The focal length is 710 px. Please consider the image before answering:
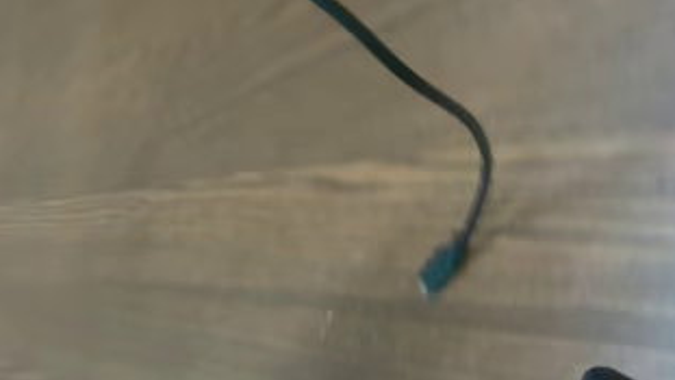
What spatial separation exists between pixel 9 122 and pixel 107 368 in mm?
369

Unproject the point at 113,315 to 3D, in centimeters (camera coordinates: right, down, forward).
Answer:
(-17.9, 10.1, 55.2)

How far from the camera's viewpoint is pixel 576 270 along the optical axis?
308mm

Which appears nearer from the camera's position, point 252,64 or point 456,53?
point 456,53

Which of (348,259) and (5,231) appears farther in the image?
(5,231)

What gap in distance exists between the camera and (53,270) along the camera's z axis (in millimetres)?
638

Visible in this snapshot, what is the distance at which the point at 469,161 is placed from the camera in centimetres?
34.8

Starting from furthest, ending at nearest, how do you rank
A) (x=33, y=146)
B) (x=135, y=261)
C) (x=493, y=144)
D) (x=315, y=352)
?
1. (x=33, y=146)
2. (x=135, y=261)
3. (x=315, y=352)
4. (x=493, y=144)

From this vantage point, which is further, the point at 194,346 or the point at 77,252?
the point at 77,252

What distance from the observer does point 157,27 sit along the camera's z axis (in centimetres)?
56.6

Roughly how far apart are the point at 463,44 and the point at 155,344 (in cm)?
30.5

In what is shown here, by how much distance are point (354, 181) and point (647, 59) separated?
0.157 metres

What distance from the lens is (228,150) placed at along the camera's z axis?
477 millimetres

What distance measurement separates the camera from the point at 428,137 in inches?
14.41

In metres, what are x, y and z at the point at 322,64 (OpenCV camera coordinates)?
(-0.010, -0.076, 0.425)

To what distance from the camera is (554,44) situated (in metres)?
0.327

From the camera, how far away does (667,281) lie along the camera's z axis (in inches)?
11.20

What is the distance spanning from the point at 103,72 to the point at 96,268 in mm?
181

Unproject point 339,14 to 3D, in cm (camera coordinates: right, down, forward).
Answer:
(0.0, -10.3, 41.0)

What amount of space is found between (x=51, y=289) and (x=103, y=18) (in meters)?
0.261

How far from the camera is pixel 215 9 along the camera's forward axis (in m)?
0.511

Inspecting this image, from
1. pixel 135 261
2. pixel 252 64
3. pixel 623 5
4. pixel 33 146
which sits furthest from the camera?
pixel 33 146

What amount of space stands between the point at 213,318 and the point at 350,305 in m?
0.119
